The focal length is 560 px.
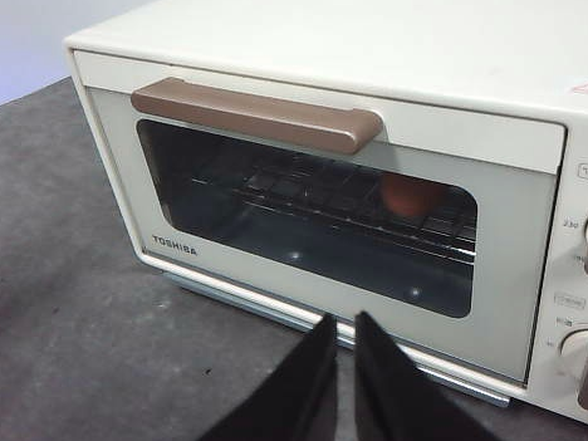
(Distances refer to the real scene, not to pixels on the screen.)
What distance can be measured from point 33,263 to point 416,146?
380mm

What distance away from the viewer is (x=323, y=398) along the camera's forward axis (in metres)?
0.09

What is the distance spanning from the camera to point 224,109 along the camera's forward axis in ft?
0.92

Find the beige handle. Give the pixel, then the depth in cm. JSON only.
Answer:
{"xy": [256, 116], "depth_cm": 27.0}

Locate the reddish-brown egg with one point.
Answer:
[415, 197]

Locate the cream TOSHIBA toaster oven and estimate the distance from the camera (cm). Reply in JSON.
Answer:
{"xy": [434, 33], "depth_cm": 29.5}

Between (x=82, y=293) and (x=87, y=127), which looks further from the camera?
(x=87, y=127)

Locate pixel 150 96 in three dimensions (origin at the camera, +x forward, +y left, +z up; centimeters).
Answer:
(30.4, 7.5, 6.6)

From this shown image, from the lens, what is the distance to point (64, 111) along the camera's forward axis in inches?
30.39

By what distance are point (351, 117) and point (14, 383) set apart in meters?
0.30

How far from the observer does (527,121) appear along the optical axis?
223mm

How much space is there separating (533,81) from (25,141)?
631mm

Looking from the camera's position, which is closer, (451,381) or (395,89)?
(395,89)

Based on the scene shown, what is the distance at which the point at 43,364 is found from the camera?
0.41 meters

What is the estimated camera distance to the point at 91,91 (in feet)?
1.21

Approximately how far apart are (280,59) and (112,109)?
5.27 inches

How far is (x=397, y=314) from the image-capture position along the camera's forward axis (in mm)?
338

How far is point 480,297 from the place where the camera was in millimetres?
293

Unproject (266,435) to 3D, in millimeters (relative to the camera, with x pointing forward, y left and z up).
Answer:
(77, 3, -28)

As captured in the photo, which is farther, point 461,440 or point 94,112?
point 94,112
